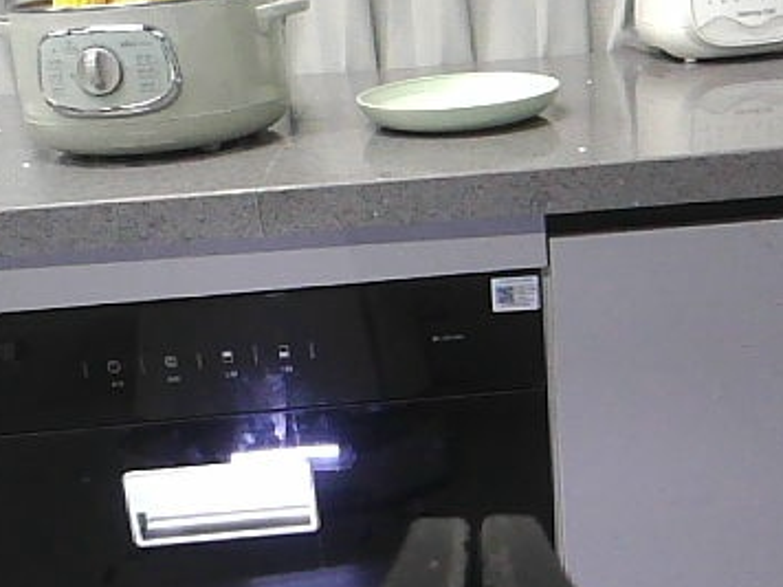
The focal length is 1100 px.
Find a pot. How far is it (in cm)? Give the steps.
Position in the image: (181, 73)
Endpoints: (16, 82), (284, 61)
Span in pixels = sqrt((284 - 16)**2 + (82 - 61)**2) = 269 px
Real span ~ 23.4 cm
Depth = focal length * real span / span in pixels = 1100 * 23.4 / 269 = 95.7 cm
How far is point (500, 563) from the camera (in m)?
0.105
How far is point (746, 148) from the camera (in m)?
0.872
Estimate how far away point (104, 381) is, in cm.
93.2
